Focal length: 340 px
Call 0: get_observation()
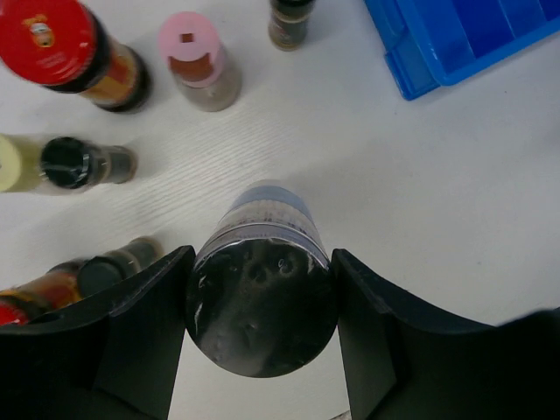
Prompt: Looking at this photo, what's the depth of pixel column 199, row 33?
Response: Depth: 25.1 cm.

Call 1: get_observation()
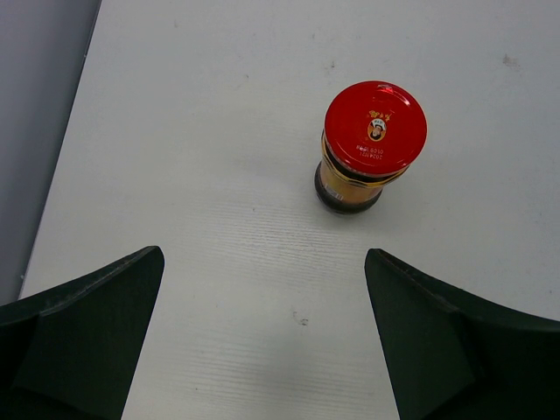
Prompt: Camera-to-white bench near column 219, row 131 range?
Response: The white bench near column 219, row 131 sits about 36.5 cm away.

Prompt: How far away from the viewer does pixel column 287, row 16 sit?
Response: Close to 39.1 cm.

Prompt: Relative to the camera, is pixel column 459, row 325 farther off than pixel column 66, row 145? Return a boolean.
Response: false

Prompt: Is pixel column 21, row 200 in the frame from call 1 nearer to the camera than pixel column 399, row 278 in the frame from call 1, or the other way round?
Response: That's pixel column 399, row 278 in the frame from call 1.

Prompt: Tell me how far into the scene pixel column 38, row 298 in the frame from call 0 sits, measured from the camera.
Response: Approximately 27.4 cm.

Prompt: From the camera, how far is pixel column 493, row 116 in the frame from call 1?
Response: About 35.3 cm from the camera.

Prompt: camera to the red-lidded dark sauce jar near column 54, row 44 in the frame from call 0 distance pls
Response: Estimated at 22.3 cm.

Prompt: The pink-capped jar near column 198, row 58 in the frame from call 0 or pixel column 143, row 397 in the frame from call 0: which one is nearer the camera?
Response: Pixel column 143, row 397 in the frame from call 0 is the nearer one.

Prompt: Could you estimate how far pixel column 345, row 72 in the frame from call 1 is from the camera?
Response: I'd say 37.2 cm.

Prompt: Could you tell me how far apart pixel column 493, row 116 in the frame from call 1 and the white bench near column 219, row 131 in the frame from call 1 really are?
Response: It's about 28.8 cm.

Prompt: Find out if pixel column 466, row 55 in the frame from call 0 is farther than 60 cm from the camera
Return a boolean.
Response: false

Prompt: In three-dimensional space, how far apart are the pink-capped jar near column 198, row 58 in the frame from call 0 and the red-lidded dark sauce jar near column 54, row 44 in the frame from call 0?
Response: Looks like 9.4 cm.

